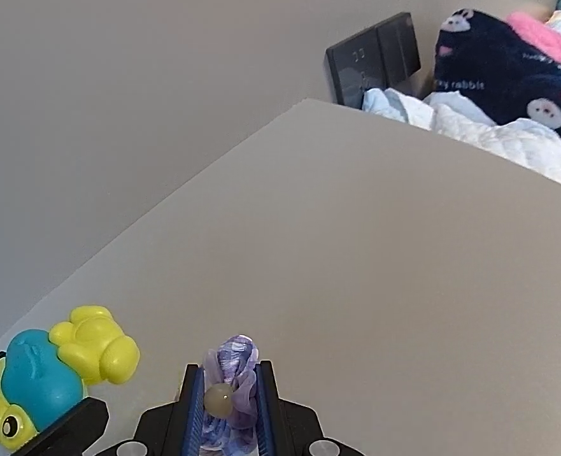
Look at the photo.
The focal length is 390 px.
Between the purple hair scrunchie @ (235, 411) and the grey wall @ (38, 74), which is further from where the shot was taken?
Answer: The grey wall sits farther back.
Between the frog toy @ (51, 386) and the table @ (420, 297), which is further from where the shot was taken?
Answer: The table sits farther back.
Between the spot at (114, 40) and the dark panel @ (376, 55), which is further from where the shot was taken?
Answer: The dark panel @ (376, 55) sits farther back.
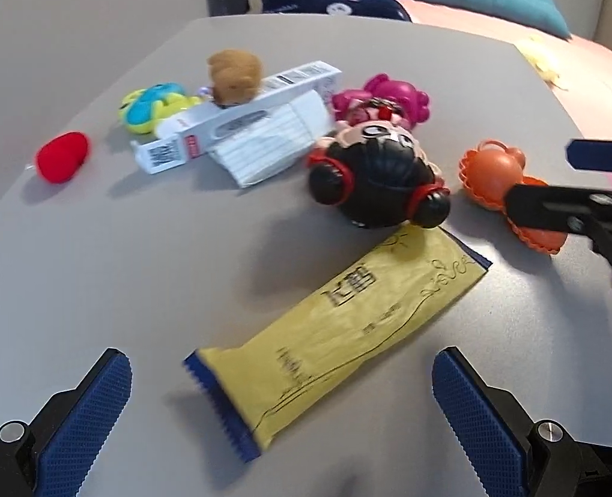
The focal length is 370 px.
Between the yellow wrapper @ (336, 338) and the black-haired doll @ (378, 182), which is further from where the shot was taken?
Answer: The black-haired doll sits farther back.
Between the spot at (360, 314) and the grey worktop @ (162, 260), which is further from where the shot was taken?
Answer: The grey worktop @ (162, 260) sits farther back.
Between the spot at (75, 329) and the spot at (278, 187), which is further from where the shot was taken?
Answer: The spot at (278, 187) sits farther back.
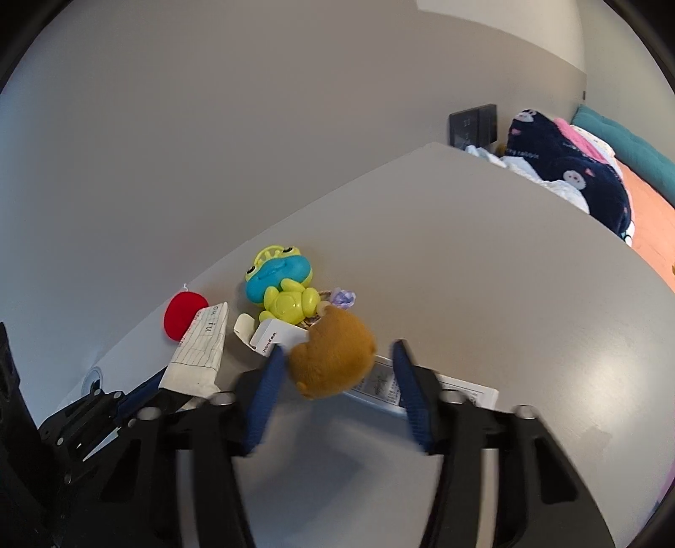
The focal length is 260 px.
Between the brown bear @ (333, 358) and the frog @ (285, 285), which is further from where the shot was taken?
Answer: The frog sits farther back.
Between the spot at (484, 217) and the white box @ (379, 383), which is further from where the shot was taken?
Answer: The spot at (484, 217) sits farther back.
Between the spot at (557, 305) and the spot at (349, 69), which is further from where the shot was taken?
Answer: The spot at (349, 69) sits farther back.
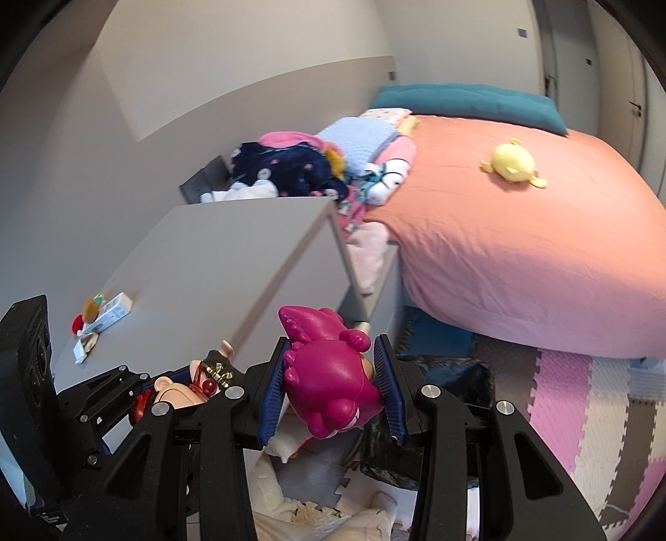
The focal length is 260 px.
Between the yellow plush @ (512, 165) and the pink bed @ (520, 233), which is further from where the shot was taken?
Answer: The yellow plush sits farther back.
Between the spot at (342, 162) and the spot at (439, 93), which is further from where the shot was taken?
Answer: The spot at (439, 93) sits farther back.
Between the magenta toy animal @ (329, 383) and the spot at (369, 313), which is further from where the shot was taken?
Answer: The spot at (369, 313) sits farther back.
